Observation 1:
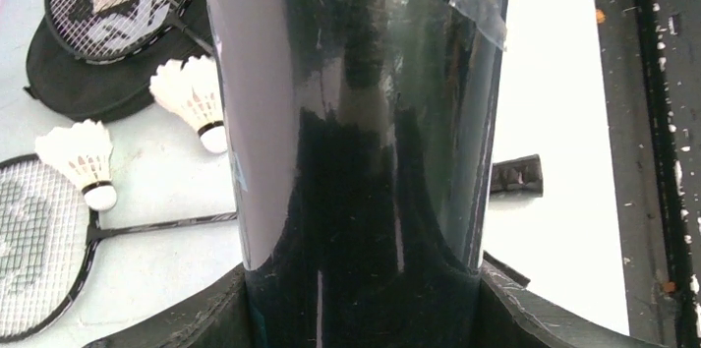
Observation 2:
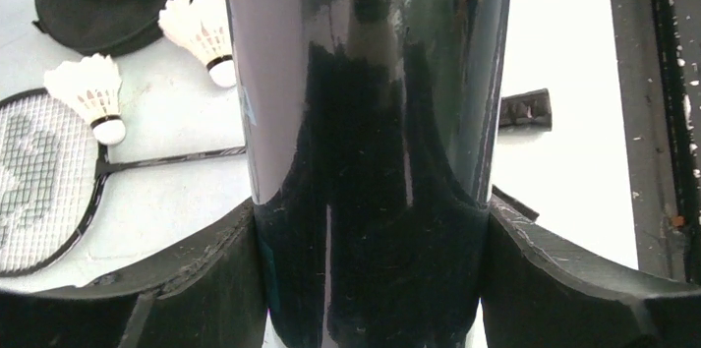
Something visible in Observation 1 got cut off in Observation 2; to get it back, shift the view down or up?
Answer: up
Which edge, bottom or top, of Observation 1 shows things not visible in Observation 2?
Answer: top
